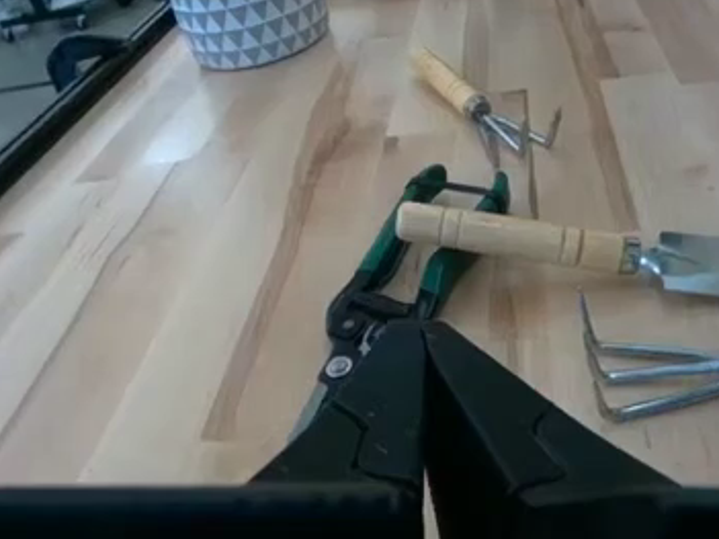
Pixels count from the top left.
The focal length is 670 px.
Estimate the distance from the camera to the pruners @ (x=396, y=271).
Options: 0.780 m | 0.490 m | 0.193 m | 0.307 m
0.307 m
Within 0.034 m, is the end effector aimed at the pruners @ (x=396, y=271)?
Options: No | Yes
No
